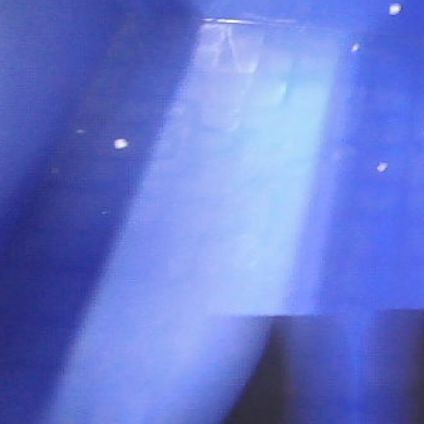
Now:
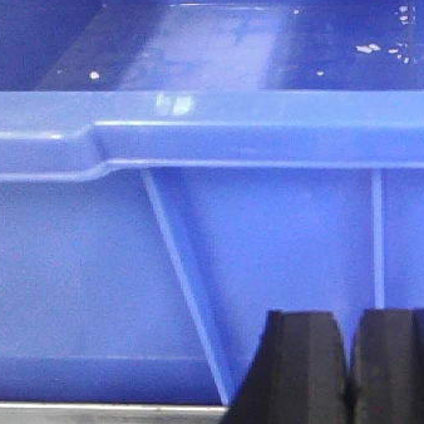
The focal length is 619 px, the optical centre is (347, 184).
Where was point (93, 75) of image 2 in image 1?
[119, 144]
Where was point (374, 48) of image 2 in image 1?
out of view
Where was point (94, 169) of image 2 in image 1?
out of view
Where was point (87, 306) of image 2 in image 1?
out of view
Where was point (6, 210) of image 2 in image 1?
out of view
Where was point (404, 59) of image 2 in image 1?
out of view
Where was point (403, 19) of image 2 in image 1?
out of view
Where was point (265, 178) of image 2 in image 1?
out of view
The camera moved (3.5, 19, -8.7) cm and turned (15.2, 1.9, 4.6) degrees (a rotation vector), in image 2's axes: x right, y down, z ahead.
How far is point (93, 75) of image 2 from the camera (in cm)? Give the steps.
Match in image 1: (119, 144)
Lens distortion: small
With the camera's turn undone = (119, 144) rotated by (-15.2, -1.9, -4.6) degrees = (94, 331)
Parallax in y = 331 - 75 = 256 px
Pixels from centre = 331 - 184 = 147 px
Depth = (focal length × move down - pixels from centre × move ahead) / parallax = (619 × 19 - 147 × (-8.7)) / 256 = (11761 - (-1278.9)) / 256 = 13039.9 / 256 = 50.9 cm
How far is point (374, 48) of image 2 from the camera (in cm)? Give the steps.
Match in image 1: out of view, so can't triangulate
Estimated depth ≈ 53.4 cm
